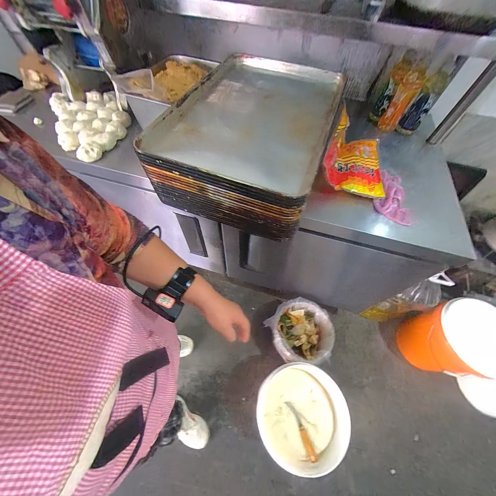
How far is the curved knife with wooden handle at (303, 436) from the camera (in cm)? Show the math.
Endpoints: (290, 402), (313, 463)
Physical size ≈ 23.6 cm
Apparent size = √((313 − 290)² + (463 − 402)²) = 65 px
Focal length ≈ 210 px
Distance = focal length × physical size / apparent size = 210 × 23.6 / 65 = 76.2 cm
